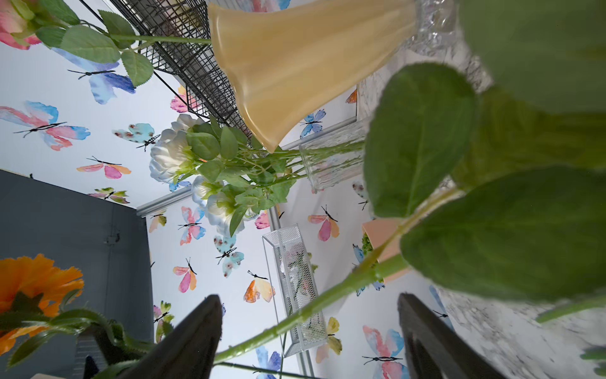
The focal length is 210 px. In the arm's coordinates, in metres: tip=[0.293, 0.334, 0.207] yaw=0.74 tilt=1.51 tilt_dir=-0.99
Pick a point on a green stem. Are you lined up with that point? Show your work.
Green stem: at (118, 37)
Spot straight below the gripper: (417, 274)
Offset right in the image ≈ -0.226 m
Offset up in the image ≈ -0.203 m, ignoring height (the point only appears above the landing spot because of the viewpoint)
Image right, in the arm's axes = (cos(yaw), sin(yaw)) = (cos(0.74), sin(0.74)) = (0.738, 0.674)
Image up, in the arm's axes = (-sin(yaw), cos(yaw)) = (-0.674, 0.738)
Move = offset right × image right + offset up × image up = -0.226 × (0.738, 0.674) + (-0.203) × (-0.674, 0.738) = (-0.030, -0.302) m
New position = tip + move = (0.293, 0.334) + (-0.030, -0.302) = (0.263, 0.032) m
Distance to move = √((-0.030)² + (-0.302)²) = 0.303 m
Lined up (within 0.02 m)? 0.303 ≥ 0.02, so no
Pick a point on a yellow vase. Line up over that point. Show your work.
Yellow vase: at (293, 56)
Spot straight below the gripper: (417, 274)
Offset right in the image ≈ -0.123 m
Offset up in the image ≈ -0.141 m, ignoring height (the point only appears above the landing spot because of the viewpoint)
Image right, in the arm's axes = (cos(yaw), sin(yaw)) = (cos(0.74), sin(0.74)) = (0.738, 0.674)
Image up, in the arm's axes = (-sin(yaw), cos(yaw)) = (-0.674, 0.738)
Move = offset right × image right + offset up × image up = -0.123 × (0.738, 0.674) + (-0.141) × (-0.674, 0.738) = (0.004, -0.187) m
New position = tip + move = (0.293, 0.334) + (0.004, -0.187) = (0.297, 0.147) m
Distance to move = √(0.004² + (-0.187)²) = 0.187 m
Lined up before the move (within 0.02 m)? 0.187 ≥ 0.02, so no
